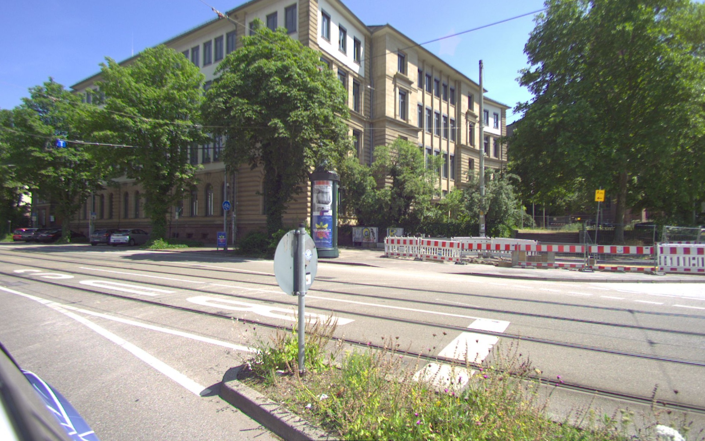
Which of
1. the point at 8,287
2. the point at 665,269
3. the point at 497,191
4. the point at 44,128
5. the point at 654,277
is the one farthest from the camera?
the point at 44,128

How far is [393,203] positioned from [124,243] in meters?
22.1

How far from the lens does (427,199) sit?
82.8 ft

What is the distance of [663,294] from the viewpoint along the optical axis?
908 cm

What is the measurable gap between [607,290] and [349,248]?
727 inches

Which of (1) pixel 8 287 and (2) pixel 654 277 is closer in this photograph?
(1) pixel 8 287

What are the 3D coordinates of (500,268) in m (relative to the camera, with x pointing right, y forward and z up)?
(6.63, 15.80, -2.08)

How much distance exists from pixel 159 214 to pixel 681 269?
29.4m

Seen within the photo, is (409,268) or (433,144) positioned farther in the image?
(433,144)

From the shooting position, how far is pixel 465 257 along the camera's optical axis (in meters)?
19.8

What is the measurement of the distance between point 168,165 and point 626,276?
3117cm

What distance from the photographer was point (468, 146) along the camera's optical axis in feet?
149

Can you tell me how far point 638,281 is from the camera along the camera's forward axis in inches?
450

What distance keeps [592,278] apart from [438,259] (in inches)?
271

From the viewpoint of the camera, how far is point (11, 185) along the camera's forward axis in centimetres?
4182

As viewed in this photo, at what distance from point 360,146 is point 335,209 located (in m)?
15.7

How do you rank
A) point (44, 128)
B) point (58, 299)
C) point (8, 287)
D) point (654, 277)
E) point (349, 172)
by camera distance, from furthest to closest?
point (44, 128) > point (349, 172) > point (654, 277) > point (8, 287) > point (58, 299)

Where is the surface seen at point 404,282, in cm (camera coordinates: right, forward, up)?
(171, 1087, -182)

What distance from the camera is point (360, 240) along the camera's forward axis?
2717 cm

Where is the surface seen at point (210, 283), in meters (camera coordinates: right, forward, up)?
(-3.87, 10.39, -1.76)

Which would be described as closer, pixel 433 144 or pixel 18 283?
pixel 18 283

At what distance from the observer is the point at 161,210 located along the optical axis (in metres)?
26.9

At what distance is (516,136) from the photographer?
98.9ft
